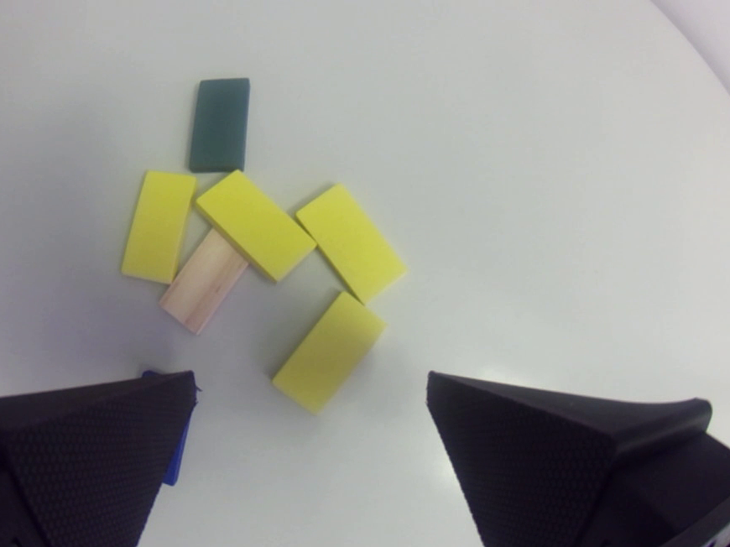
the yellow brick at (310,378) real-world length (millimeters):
42
